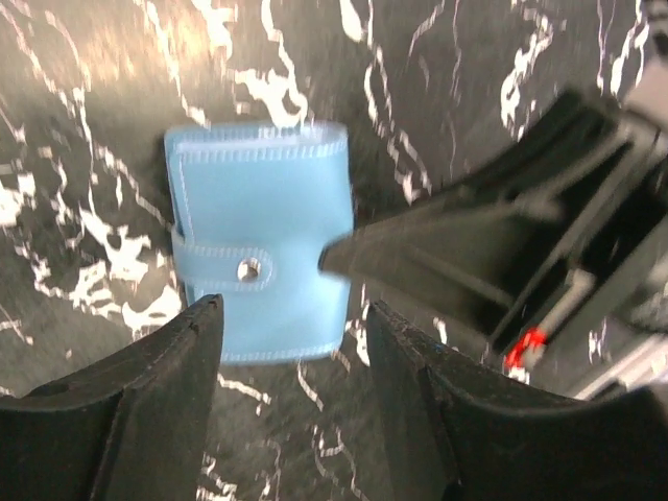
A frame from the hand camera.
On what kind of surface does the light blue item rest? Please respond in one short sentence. The light blue item rests on a dark, marble-patterned surface.
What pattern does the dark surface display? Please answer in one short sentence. The dark surface has irregular, pale, marble-like veins.
How far back from the surface at (176, 332) is the surface at (367, 97) along the optical axis (mm)? 137 millimetres
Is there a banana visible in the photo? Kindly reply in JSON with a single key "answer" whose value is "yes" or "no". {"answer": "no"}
What is the depth value of the blue case at (259, 252) (mm)? 187 millimetres
